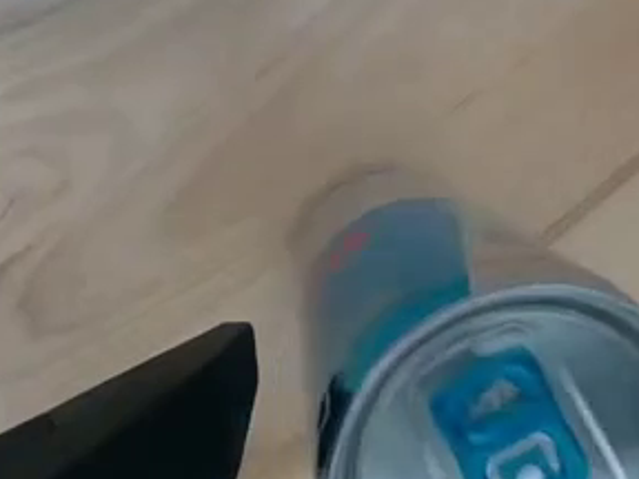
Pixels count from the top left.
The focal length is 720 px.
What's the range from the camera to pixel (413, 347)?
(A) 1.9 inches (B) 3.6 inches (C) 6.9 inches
B
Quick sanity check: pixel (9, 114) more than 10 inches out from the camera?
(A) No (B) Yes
A
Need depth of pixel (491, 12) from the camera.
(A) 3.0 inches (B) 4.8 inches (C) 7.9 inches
C
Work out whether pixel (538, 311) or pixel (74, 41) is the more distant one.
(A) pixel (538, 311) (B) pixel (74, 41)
B
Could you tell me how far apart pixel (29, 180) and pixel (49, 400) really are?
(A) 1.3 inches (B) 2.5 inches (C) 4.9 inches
B
